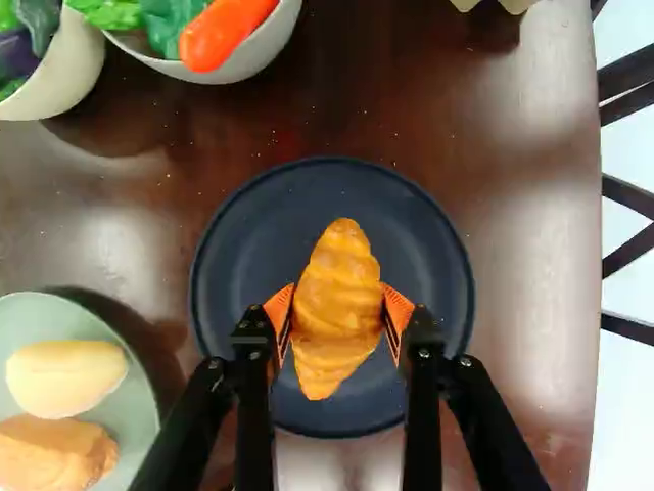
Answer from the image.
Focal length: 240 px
Of the bright orange carrot at (220, 34) and the dark blue plate at (228, 257), is the latter farther from the camera?
Answer:
Yes
Estimate, in the real 3D scene, the distance from the surface at (252, 274) to the bright orange carrot at (220, 34). Tell me briefly.
Answer:
Straight line: 17 cm.
Which has the lower depth value, the pale green plate at (87, 318) or the croissant at (339, 306)? Tell me briefly.
Answer:
It's the croissant.
Ranking the surface at (274, 51) and the surface at (514, 447) by distance from the camera, which comes out farther? Tell me briefly.
Answer:
The surface at (274, 51) is more distant.
camera to the surface at (208, 67) longer than camera to the surface at (252, 274)?
Answer:
No
I need to know: is the surface at (120, 393) over 10 cm from the camera?
Answer:
Yes
Give me the range from the camera to the surface at (154, 402). Tell me briefly.
Answer:
About 23 cm.
What's the distance to the surface at (422, 230) from the camera position? Tell me briefly.
Answer:
22 cm from the camera.
